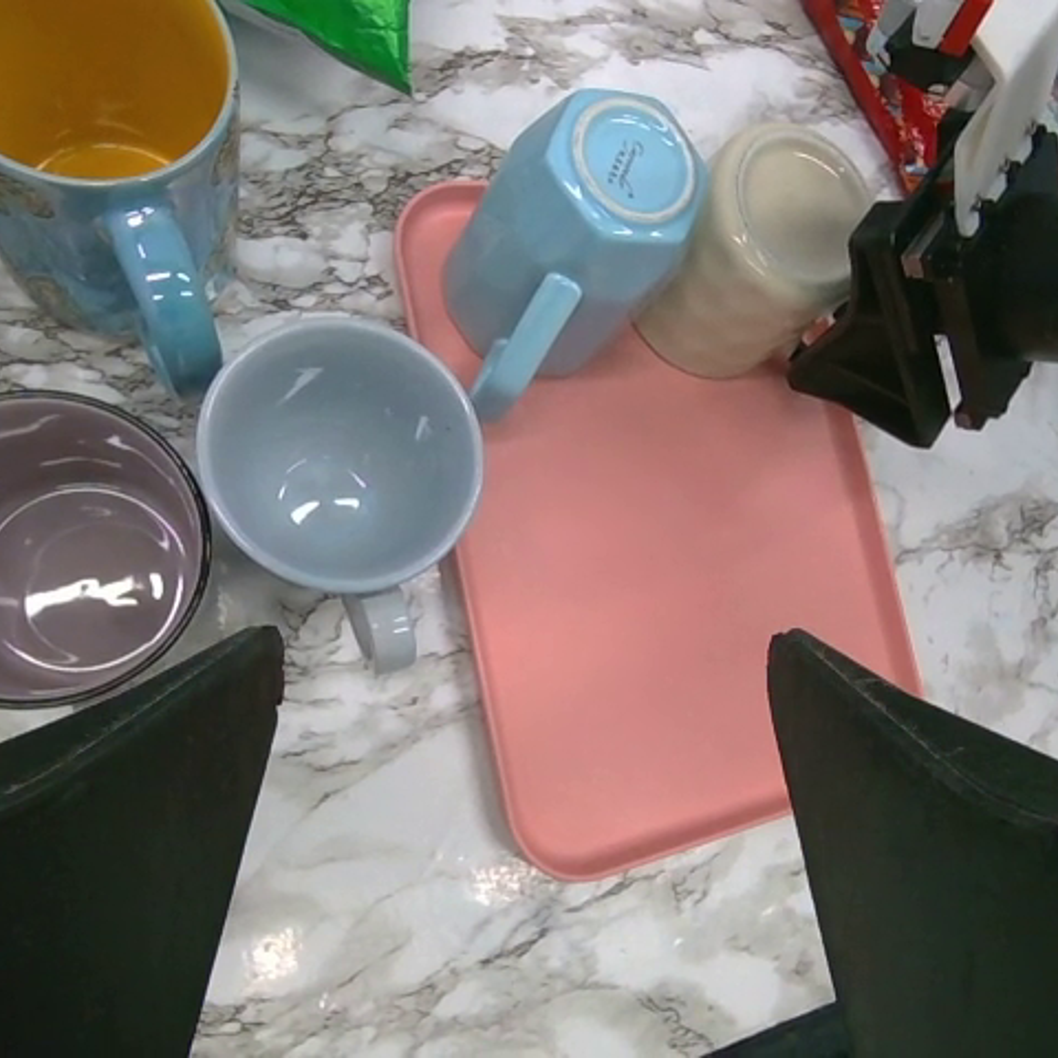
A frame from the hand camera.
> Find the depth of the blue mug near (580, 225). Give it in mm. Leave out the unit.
294
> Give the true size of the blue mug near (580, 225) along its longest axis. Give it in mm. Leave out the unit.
123
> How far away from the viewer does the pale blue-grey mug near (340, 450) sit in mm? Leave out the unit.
321
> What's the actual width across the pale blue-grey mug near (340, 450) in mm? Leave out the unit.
85
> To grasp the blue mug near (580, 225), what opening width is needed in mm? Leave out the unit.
71
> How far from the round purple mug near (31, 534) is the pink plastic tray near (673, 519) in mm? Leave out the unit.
262
